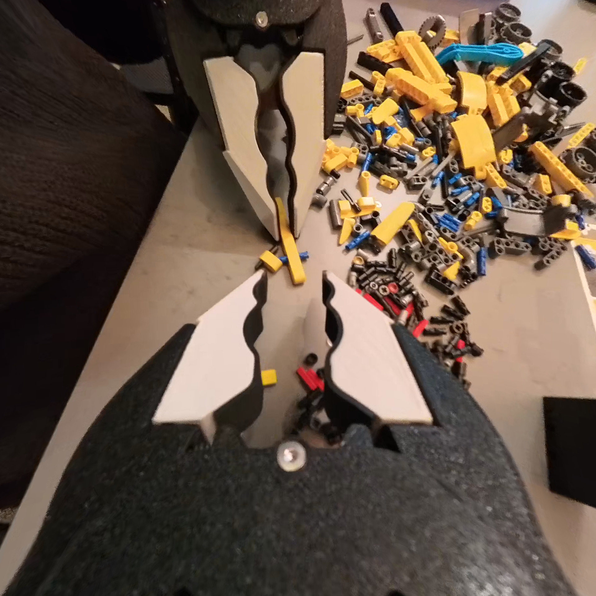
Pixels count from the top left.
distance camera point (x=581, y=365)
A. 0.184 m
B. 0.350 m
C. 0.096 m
A
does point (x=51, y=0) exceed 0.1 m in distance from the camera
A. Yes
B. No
A
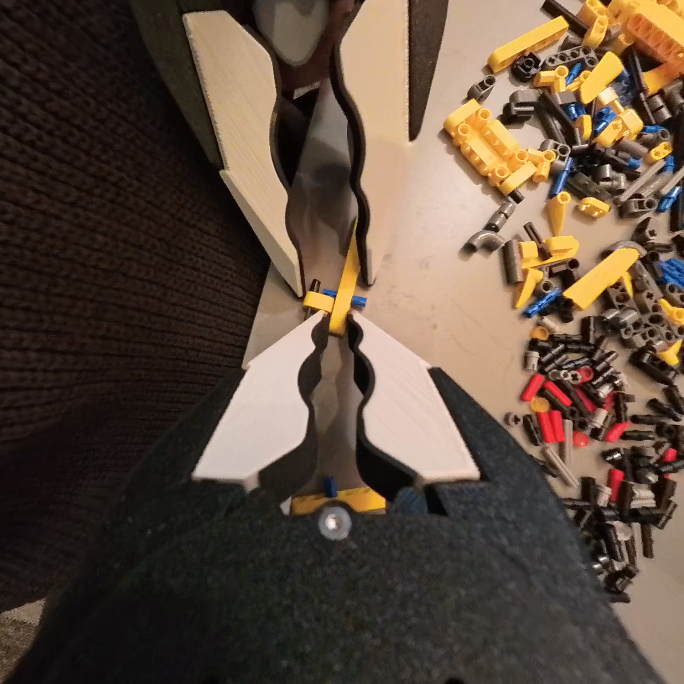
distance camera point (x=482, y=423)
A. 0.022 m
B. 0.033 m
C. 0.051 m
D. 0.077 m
D
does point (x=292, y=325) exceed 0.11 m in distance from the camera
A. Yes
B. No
A
